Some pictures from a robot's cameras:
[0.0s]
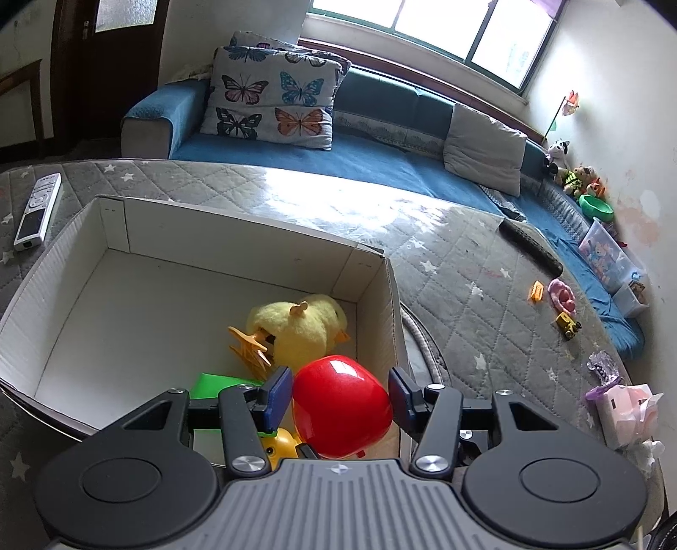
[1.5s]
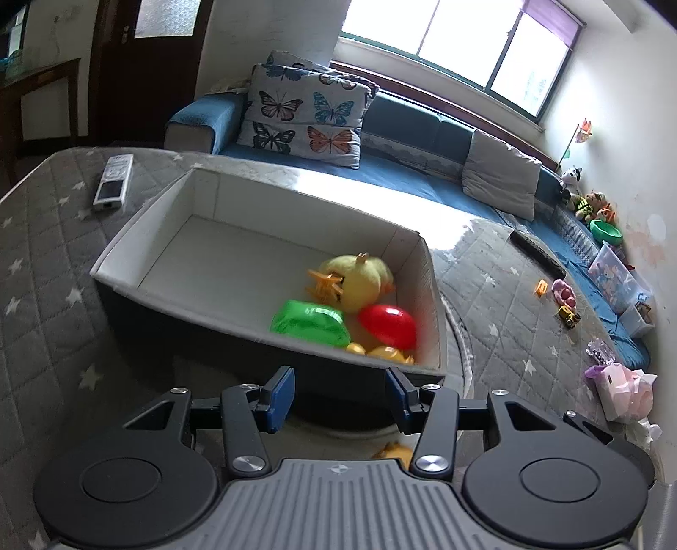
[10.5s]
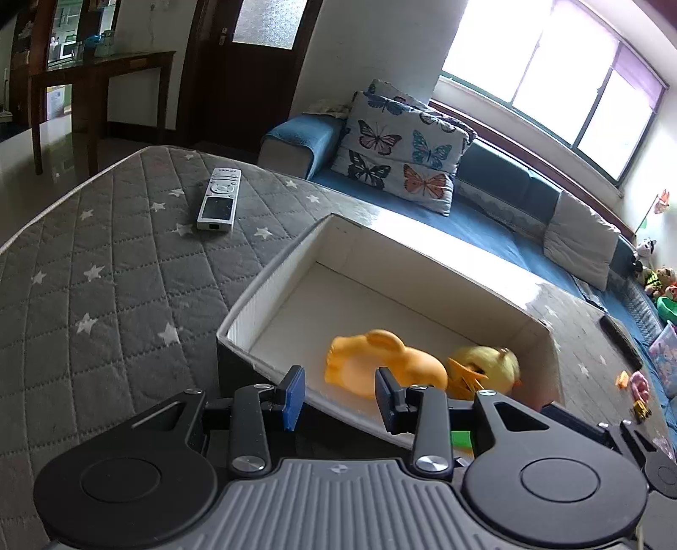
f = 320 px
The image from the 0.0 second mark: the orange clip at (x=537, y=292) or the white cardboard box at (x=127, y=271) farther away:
orange clip
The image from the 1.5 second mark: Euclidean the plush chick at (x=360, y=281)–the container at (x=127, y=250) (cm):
21.6
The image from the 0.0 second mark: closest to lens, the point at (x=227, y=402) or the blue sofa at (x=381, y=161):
point at (x=227, y=402)
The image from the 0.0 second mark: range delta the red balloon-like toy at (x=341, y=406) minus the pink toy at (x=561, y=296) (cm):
-32.5
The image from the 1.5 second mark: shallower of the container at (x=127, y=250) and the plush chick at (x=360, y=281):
container
